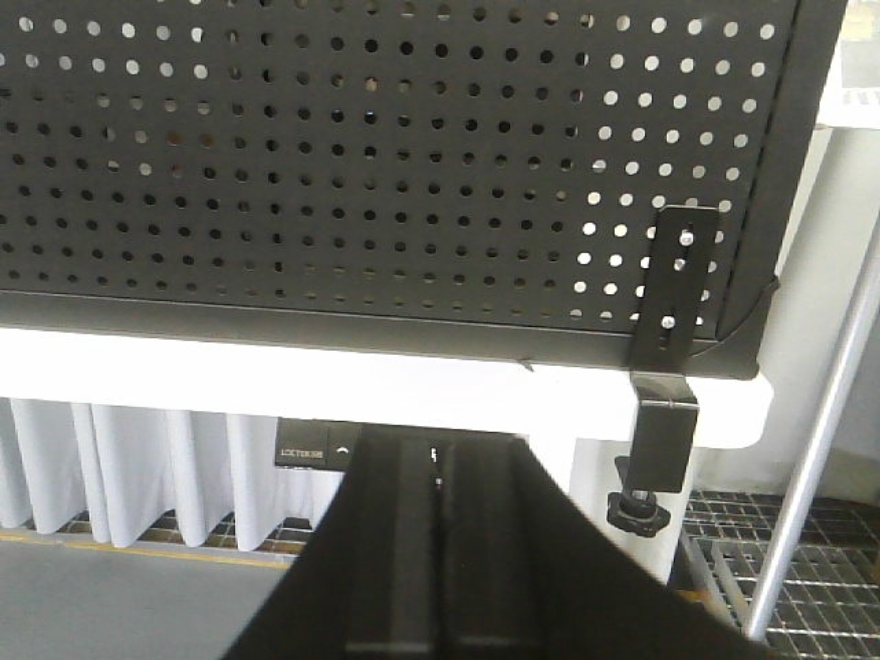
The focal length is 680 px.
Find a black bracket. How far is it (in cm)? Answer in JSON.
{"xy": [655, 466], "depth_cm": 35.7}
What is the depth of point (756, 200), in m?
0.331
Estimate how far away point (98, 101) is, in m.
0.334
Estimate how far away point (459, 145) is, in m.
0.331
